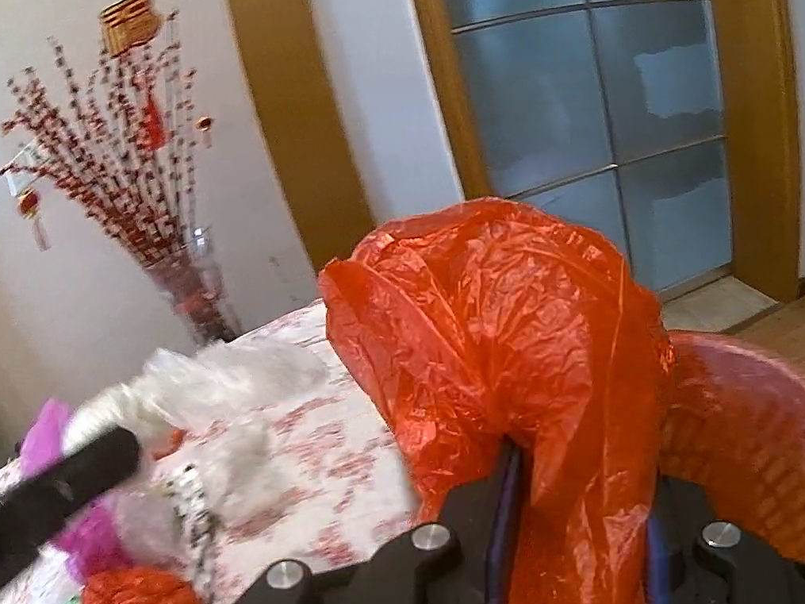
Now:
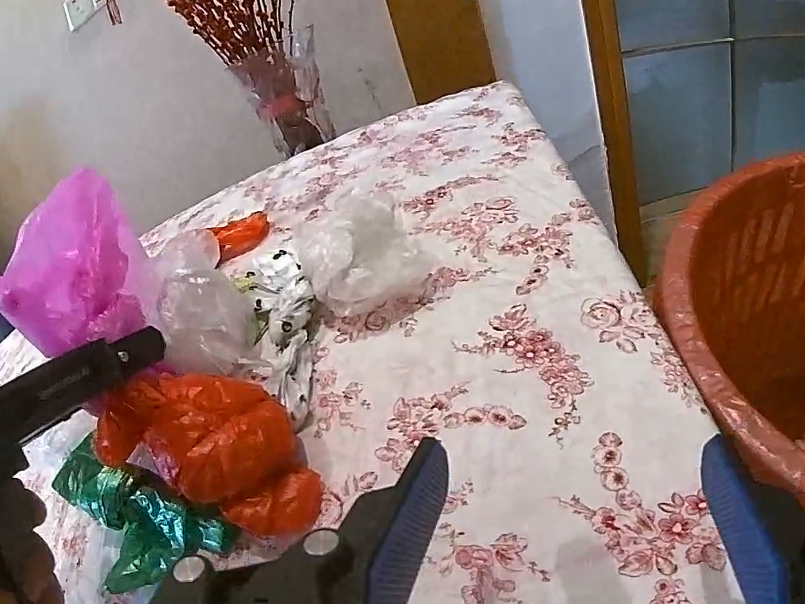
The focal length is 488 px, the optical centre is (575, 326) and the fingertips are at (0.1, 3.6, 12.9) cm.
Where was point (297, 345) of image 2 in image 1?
[203, 545]
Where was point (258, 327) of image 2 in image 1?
[178, 528]
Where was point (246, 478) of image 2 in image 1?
out of view
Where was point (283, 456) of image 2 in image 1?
out of view
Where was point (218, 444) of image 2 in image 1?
out of view
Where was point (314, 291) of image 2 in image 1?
[209, 507]
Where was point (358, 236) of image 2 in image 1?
[234, 465]
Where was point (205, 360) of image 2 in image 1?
[147, 553]
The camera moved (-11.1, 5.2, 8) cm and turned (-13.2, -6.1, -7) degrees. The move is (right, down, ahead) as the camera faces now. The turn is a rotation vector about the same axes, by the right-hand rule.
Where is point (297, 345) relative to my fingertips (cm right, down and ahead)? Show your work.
Same point in image 1: (203, 545)
Lens distortion: too large to triangulate
Depth ≈ 22.1 cm
Right of the camera ≈ -14.3 cm
Down from the camera ≈ 1.0 cm
From the fingertips = (right, down, depth) − fingertips = (-14.3, 1.0, 22.1) − (0.1, 3.6, 12.9) = (-14.4, -2.6, 9.2) cm
Between the fingers? no
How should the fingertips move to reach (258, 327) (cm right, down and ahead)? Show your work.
Same point in image 1: (178, 528)
Lens distortion: too large to triangulate
Depth ≈ 23.9 cm
Right of the camera ≈ -18.3 cm
Down from the camera ≈ 0.1 cm
From the fingertips = (right, down, depth) − fingertips = (-18.3, 0.1, 23.9) − (0.1, 3.6, 12.9) = (-18.4, -3.5, 11.0) cm
Between the fingers? no
